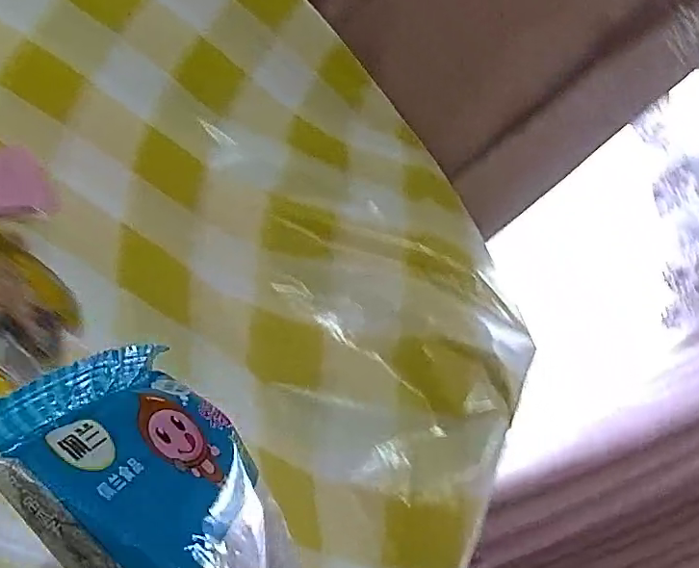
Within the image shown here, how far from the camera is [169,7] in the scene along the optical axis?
0.441 metres

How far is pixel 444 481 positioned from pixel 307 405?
0.349 feet

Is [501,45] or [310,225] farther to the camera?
[501,45]

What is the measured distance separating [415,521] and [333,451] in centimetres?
7.3

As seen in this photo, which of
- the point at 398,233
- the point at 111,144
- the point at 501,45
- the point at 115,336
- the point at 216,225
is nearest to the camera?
the point at 115,336

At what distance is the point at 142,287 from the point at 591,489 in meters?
1.115

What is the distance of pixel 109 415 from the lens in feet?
0.296

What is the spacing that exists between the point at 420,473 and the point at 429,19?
456 mm

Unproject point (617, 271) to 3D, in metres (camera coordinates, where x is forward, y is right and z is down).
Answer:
(1.113, 0.538, -0.054)

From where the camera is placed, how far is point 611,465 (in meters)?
1.112

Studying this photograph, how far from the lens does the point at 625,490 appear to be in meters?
1.135

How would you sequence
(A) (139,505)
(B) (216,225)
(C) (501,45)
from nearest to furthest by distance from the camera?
(A) (139,505)
(B) (216,225)
(C) (501,45)

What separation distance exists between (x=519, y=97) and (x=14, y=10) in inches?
18.68

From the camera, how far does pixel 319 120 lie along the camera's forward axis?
0.549 metres

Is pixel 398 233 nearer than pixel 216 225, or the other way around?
pixel 216 225

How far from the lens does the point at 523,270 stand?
3.638ft

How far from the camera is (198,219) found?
40.9 centimetres

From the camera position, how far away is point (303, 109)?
1.777ft

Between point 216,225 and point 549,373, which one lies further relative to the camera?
point 549,373

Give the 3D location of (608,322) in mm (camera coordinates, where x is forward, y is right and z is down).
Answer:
(1184, 551, 48)

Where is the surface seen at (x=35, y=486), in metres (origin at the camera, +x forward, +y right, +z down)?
(0.074, -0.046, 0.028)

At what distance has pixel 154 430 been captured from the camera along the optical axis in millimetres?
94

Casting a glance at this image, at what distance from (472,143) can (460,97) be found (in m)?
0.051
